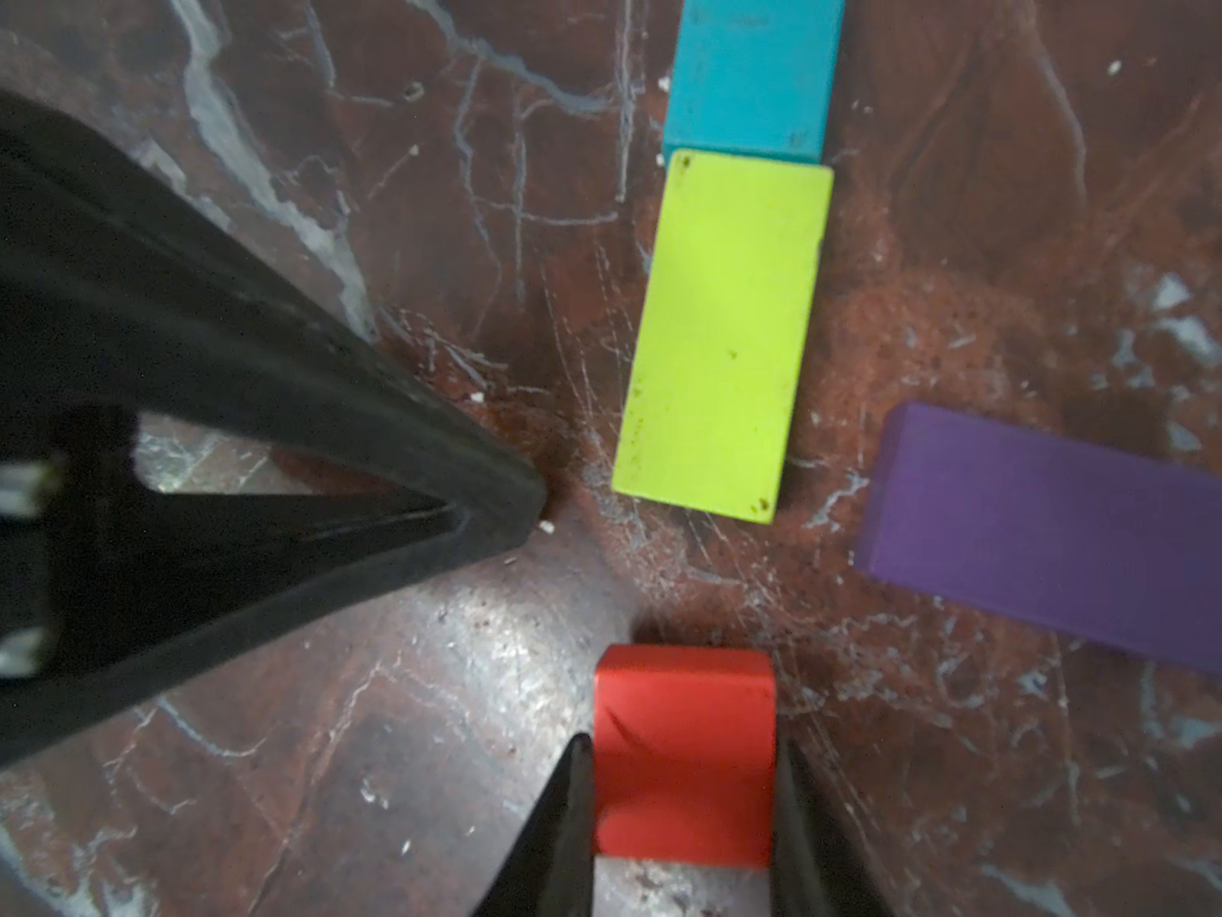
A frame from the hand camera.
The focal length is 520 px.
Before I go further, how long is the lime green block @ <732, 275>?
2.3 inches

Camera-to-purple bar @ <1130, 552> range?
3.2 inches

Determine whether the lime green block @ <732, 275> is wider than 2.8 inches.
no

